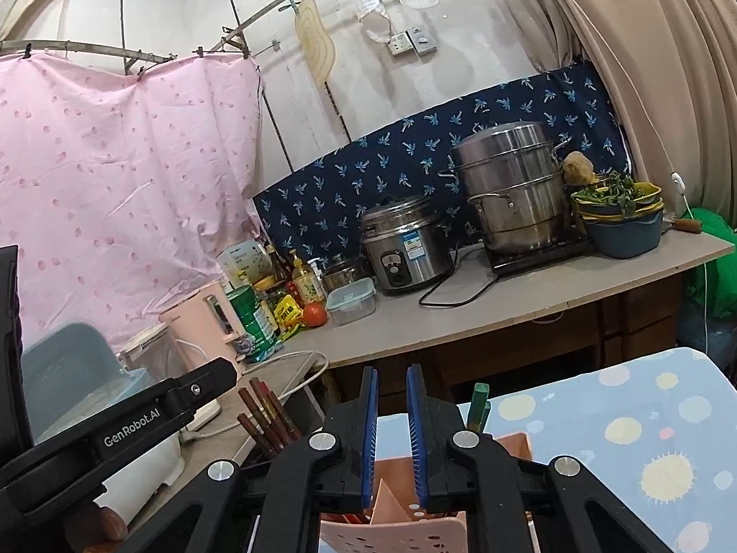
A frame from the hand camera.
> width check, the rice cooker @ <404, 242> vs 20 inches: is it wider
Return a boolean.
False
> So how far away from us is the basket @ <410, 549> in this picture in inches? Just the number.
7.6
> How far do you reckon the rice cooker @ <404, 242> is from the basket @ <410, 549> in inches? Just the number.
31.8
